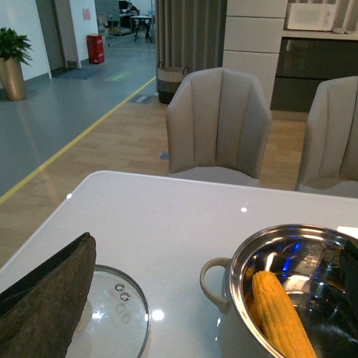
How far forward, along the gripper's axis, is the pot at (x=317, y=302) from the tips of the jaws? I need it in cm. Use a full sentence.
Along the tool axis, the pot at (x=317, y=302) sits beyond the tool tip by 22 cm.

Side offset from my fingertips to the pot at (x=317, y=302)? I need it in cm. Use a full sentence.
Laterally, the pot at (x=317, y=302) lies away from the gripper tips by 19 cm right.

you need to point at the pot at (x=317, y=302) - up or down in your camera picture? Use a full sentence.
To line up on the pot at (x=317, y=302), the camera view shows the gripper should go down.

